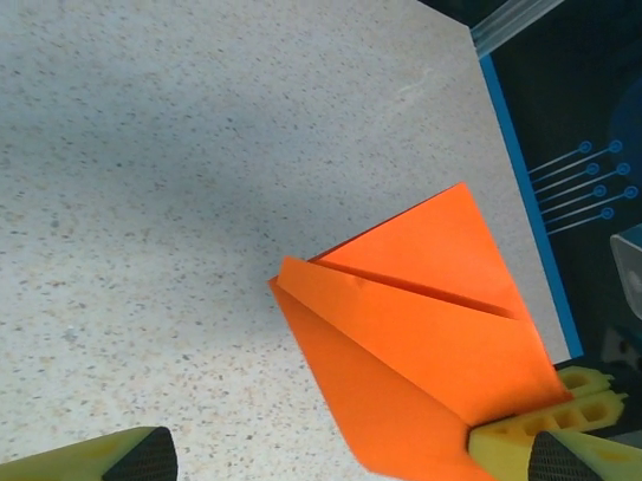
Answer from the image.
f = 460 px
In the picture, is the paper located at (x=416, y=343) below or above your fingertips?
above
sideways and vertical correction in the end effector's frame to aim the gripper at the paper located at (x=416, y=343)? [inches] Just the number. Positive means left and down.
[-1.0, 1.3]
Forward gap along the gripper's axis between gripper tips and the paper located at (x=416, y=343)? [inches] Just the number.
3.4
